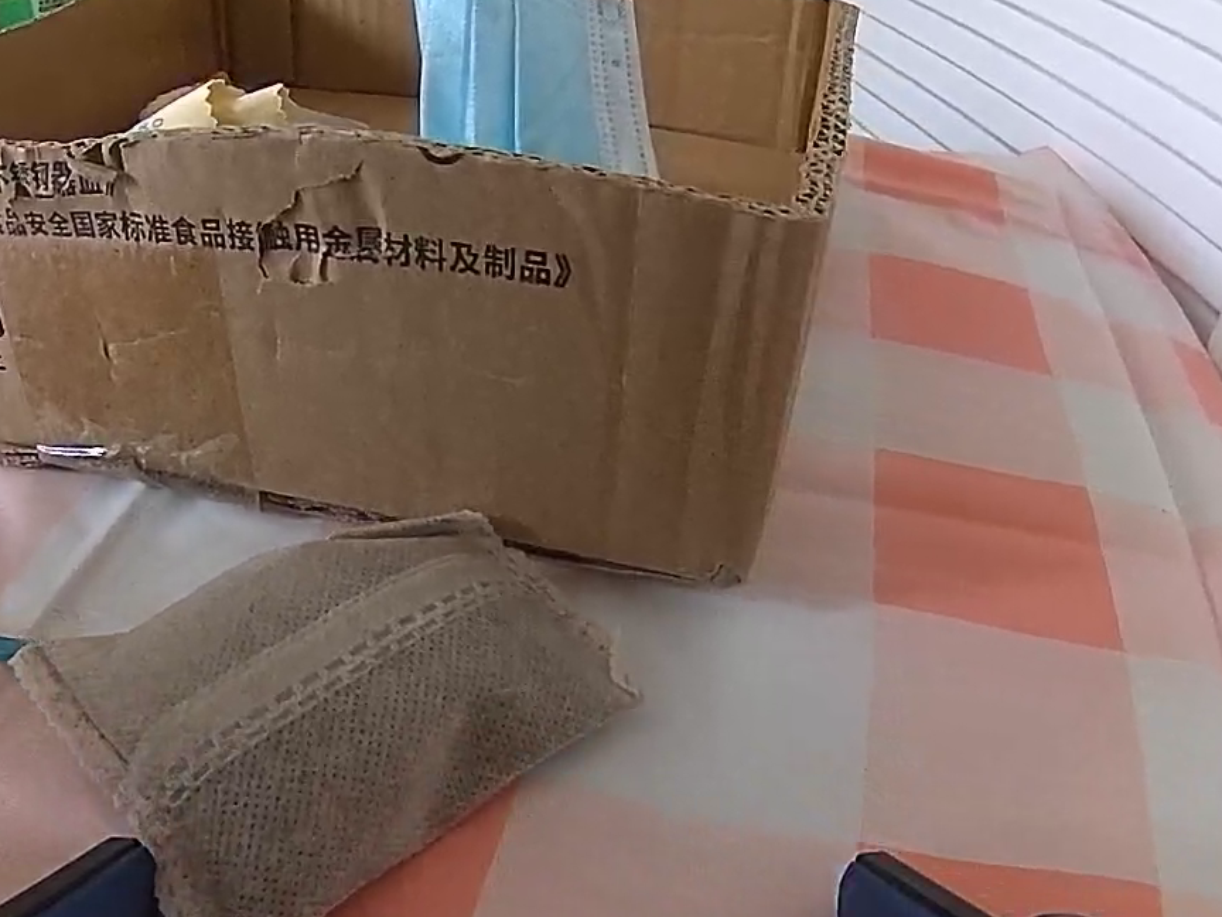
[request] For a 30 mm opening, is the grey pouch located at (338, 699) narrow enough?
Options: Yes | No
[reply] No
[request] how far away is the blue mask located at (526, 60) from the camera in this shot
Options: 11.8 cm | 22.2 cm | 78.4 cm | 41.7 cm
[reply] 22.2 cm
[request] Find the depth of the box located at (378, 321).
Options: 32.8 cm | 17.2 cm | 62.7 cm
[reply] 17.2 cm
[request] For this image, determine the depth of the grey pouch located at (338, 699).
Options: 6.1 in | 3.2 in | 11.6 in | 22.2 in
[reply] 6.1 in
